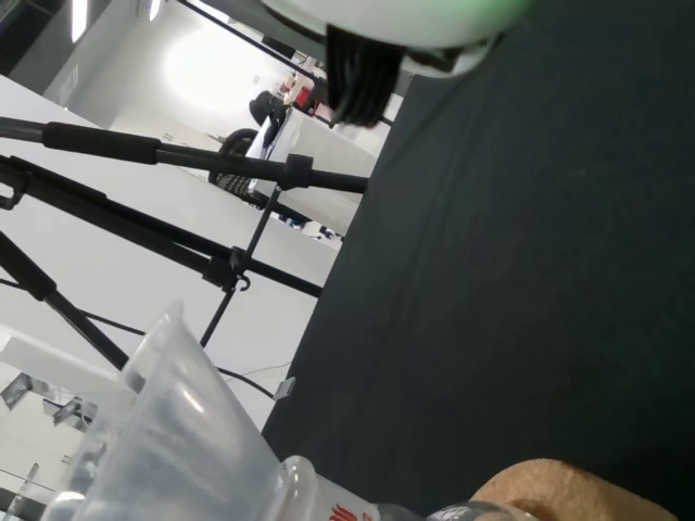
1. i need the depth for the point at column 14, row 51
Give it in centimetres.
About 599.4 cm from the camera.
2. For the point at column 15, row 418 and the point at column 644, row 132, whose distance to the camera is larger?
The point at column 15, row 418 is further.
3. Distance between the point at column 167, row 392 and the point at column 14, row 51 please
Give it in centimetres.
About 685.9 cm, straight-line.
